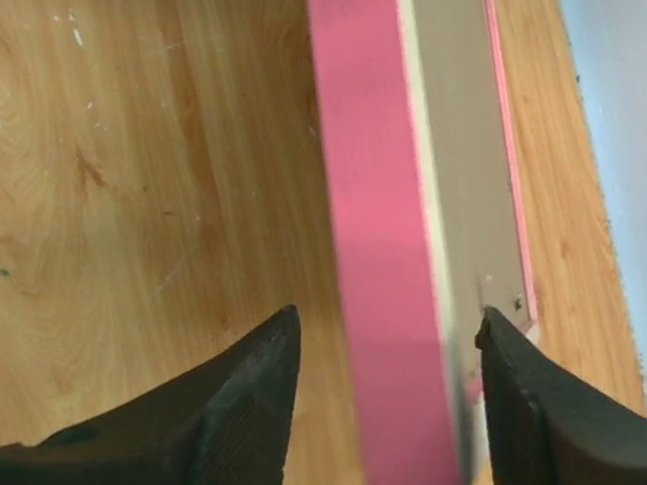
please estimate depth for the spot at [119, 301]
350 mm
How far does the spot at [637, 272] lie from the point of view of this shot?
637 mm
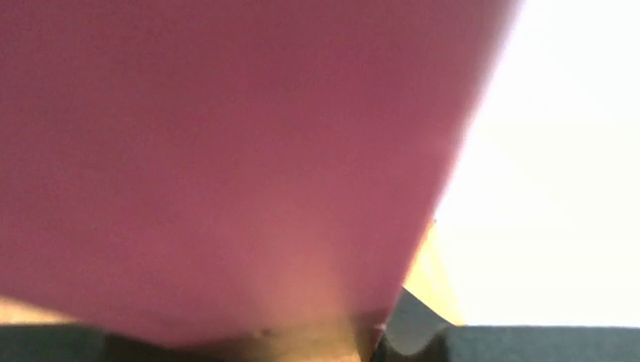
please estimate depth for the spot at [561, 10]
573 mm
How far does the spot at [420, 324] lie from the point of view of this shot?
79 mm
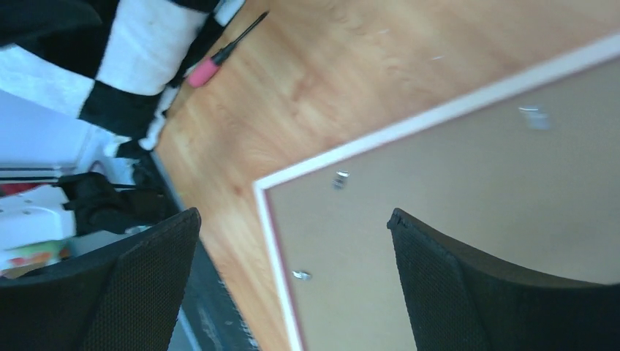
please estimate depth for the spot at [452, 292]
84 mm
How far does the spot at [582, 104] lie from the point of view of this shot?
239 mm
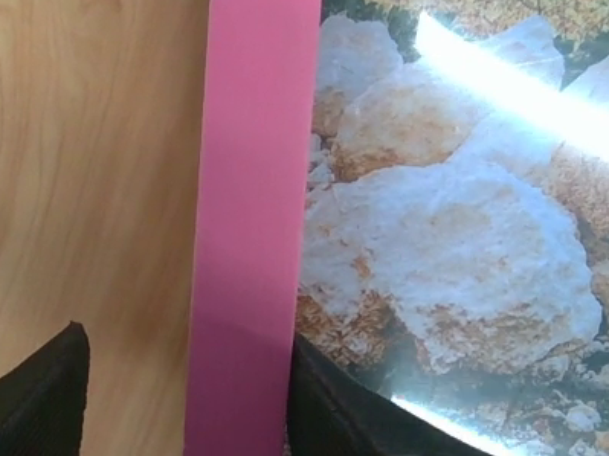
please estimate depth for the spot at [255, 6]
126 mm
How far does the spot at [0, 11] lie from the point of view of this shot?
148 mm
